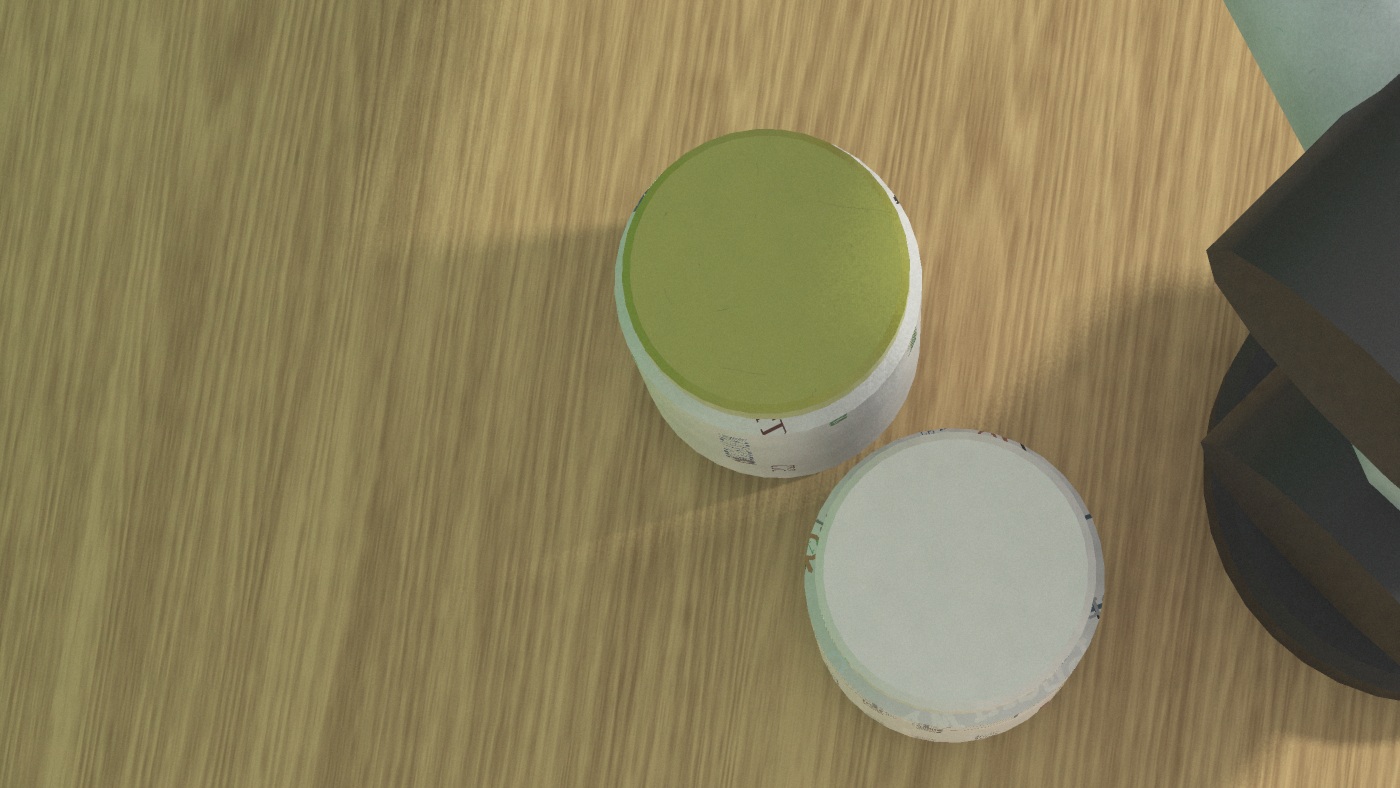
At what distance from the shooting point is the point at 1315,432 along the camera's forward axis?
3.206ft

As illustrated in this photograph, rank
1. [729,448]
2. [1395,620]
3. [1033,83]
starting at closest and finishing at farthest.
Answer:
[1395,620] < [729,448] < [1033,83]

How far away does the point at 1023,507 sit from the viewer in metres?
1.003

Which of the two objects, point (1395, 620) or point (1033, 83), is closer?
point (1395, 620)

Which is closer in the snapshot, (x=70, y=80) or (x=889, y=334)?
(x=889, y=334)

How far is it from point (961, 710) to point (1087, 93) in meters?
0.202

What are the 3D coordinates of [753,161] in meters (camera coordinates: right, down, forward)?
(0.012, -0.054, 1.002)

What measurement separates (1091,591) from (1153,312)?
138mm

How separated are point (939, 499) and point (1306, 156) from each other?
0.216 meters

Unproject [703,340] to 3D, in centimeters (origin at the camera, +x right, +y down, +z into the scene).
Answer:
(0.1, -1.2, 99.7)

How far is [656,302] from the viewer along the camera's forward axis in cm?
99.9

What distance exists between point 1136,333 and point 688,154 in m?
0.168

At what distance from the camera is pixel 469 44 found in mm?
1136

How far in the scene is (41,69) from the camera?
1140mm

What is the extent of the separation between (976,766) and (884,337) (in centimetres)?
15.8

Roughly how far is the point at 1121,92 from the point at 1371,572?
0.672 ft

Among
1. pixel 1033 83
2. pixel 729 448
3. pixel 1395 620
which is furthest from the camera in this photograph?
pixel 1033 83

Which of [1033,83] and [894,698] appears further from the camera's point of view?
[1033,83]

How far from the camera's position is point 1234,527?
1077 millimetres

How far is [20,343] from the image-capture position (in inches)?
44.54

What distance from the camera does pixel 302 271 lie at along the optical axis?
113.0cm

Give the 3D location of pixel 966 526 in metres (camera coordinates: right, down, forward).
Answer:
(0.062, 0.031, 1.003)

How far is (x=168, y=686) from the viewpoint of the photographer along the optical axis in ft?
3.669
